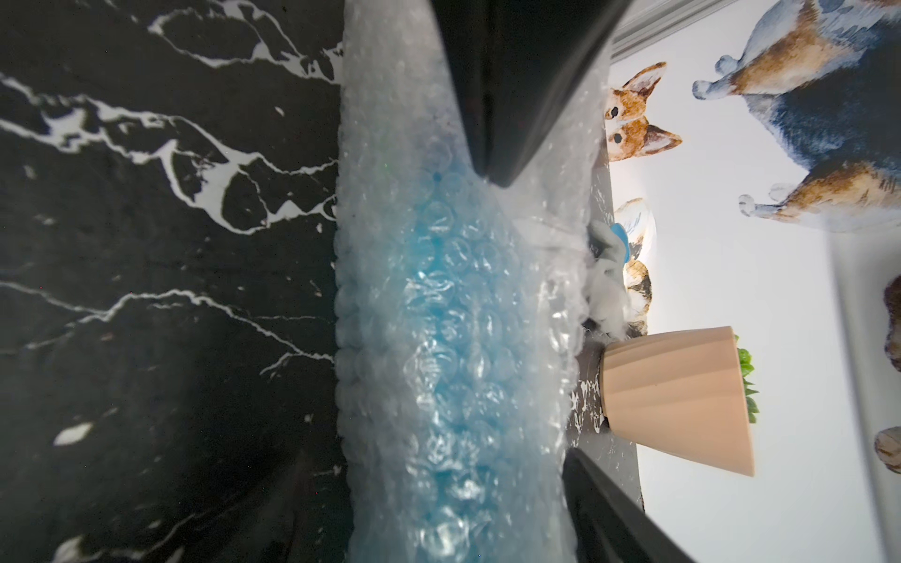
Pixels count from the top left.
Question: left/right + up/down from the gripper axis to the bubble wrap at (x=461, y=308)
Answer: Move 0.006 m right and 0.043 m up.

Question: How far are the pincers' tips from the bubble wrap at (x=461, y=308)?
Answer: Around 0.046 m to the bubble wrap at (x=461, y=308).

